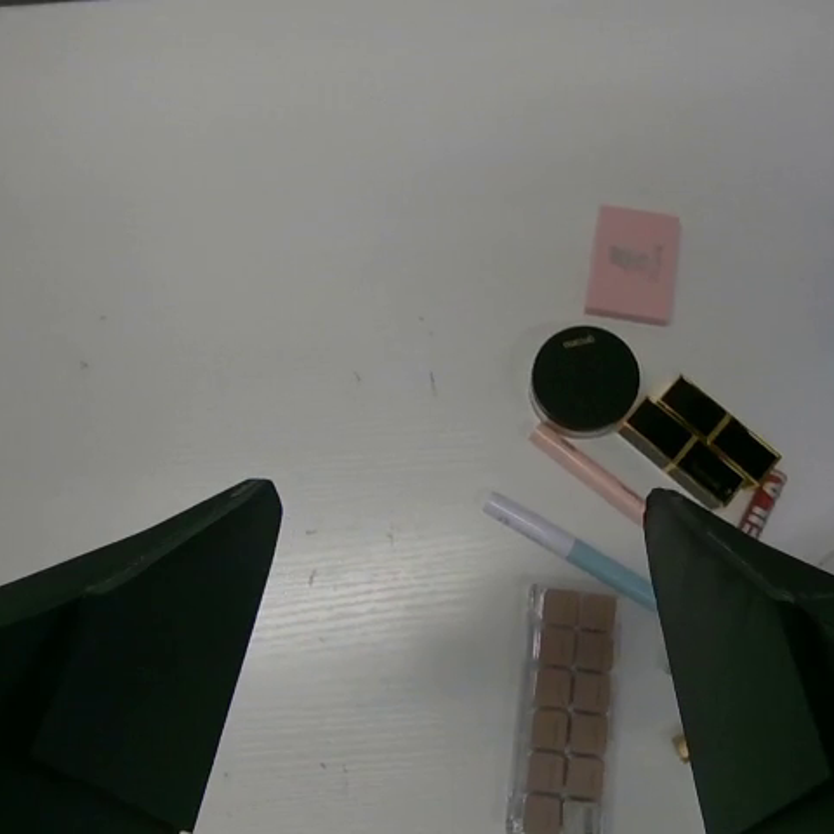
distance from fingertips to the pink pencil? Tell me briefly. Right now, the pink pencil is 10.1 inches from the gripper tips.
distance from fingertips to the round black compact? Tell me briefly. Right now, the round black compact is 10.0 inches from the gripper tips.
distance from fingertips to the brownish-pink palette? Tell me briefly. Right now, the brownish-pink palette is 10.0 inches from the gripper tips.
